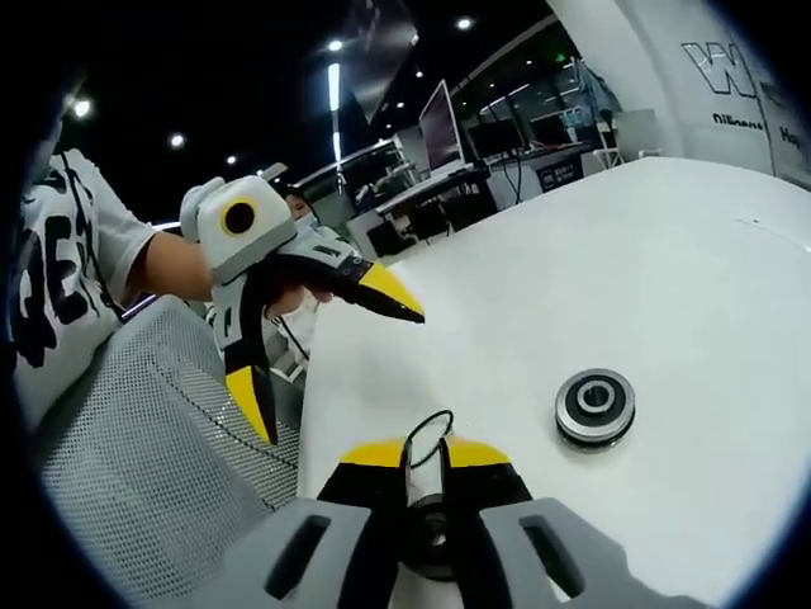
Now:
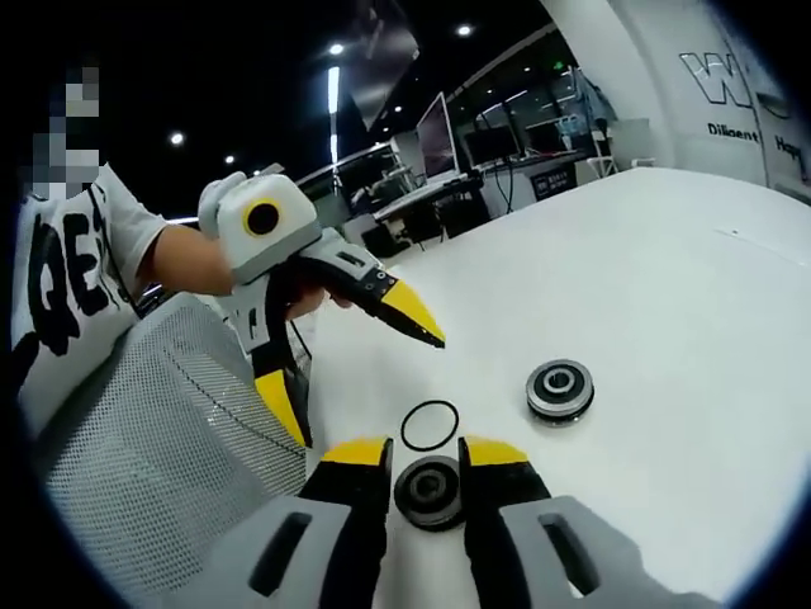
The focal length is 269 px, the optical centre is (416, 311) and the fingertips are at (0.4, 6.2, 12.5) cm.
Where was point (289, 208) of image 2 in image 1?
[264, 206]
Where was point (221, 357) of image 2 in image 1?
[205, 363]
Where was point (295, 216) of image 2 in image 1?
[271, 214]
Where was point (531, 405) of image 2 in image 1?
[562, 427]
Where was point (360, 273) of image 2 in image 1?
[336, 262]
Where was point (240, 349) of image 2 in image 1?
[217, 350]
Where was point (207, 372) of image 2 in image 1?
[189, 380]
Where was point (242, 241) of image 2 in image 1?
[220, 241]
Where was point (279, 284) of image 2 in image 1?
[256, 283]
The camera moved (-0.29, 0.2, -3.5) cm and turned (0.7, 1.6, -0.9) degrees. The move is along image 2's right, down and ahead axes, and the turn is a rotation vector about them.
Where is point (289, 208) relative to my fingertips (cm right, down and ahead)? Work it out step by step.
In image 1: (264, 206)
Lens distortion: too large to triangulate
Depth by eye ~ 16.0 cm
Right of the camera ~ -8.7 cm
Down from the camera ~ -7.1 cm
From the fingertips = (right, down, depth) - fingertips = (-8.7, -7.1, 16.0) - (0.4, 6.2, 12.5) = (-9.1, -13.3, 3.5) cm
Would the fingertips close on that exact spot? no
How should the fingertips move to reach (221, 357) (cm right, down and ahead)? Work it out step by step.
In image 1: (205, 363)
Lens distortion: too large to triangulate
Depth by eye ~ 21.5 cm
Right of the camera ~ -19.6 cm
Down from the camera ~ 4.5 cm
From the fingertips = (right, down, depth) - fingertips = (-19.6, 4.5, 21.5) - (0.4, 6.2, 12.5) = (-20.0, -1.7, 9.0) cm
Would the fingertips close on that exact spot? no
